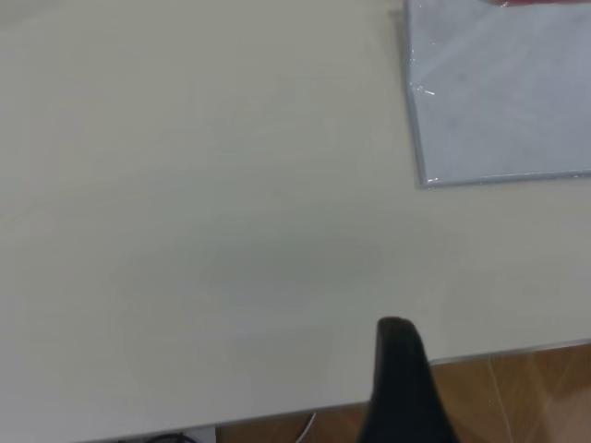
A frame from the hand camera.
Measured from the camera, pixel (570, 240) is 20.3in away.
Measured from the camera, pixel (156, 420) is 17.8in away.
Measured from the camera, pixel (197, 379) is 18.3in away.
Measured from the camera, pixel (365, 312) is 19.2in away.
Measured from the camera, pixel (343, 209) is 20.9in away.
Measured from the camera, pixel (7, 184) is 21.5in away.
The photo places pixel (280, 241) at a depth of 20.4in.
